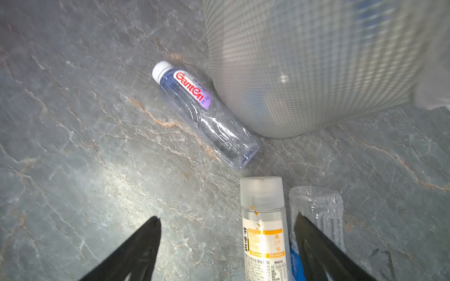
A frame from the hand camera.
1. pointing line of jaws within 0.048 m of the red-lettered label at 186,80
Return a boolean.
False
2. pointing line of jaws within 0.02 m of the blue-labelled bottle
Return a boolean.
False
3. How far ahead along the tool axis is the blue-labelled bottle from the TCP, in metres? Use a full sentence.
The forward offset of the blue-labelled bottle from the gripper's fingertips along the gripper's axis is 0.137 m.
